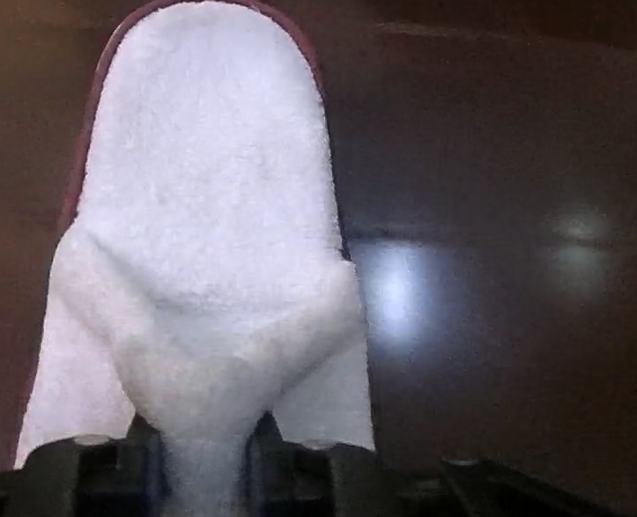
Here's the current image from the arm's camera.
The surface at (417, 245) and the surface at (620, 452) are 0.136 metres apart.
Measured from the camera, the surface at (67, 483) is 0.080 metres away.
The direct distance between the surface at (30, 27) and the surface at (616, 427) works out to 0.371 metres.
